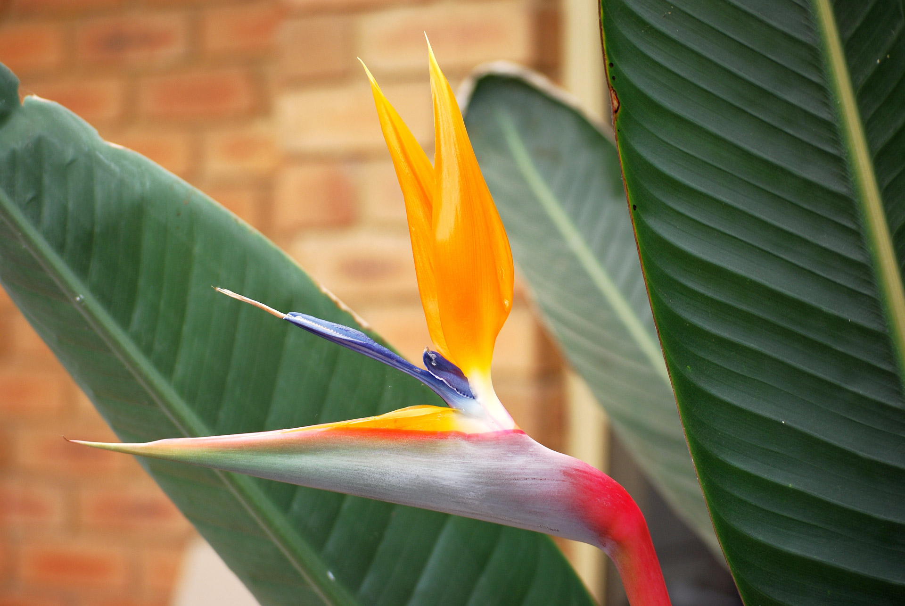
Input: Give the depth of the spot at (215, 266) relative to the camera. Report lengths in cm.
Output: approximately 33.2 centimetres
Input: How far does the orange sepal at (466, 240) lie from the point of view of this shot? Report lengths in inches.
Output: approximately 10.5 inches
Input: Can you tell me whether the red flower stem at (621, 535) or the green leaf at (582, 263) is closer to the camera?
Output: the red flower stem
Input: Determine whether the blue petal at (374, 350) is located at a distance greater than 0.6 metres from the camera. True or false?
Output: false
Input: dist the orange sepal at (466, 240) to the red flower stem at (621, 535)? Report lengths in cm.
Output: approximately 9.3 centimetres
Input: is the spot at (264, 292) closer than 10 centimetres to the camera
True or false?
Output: false
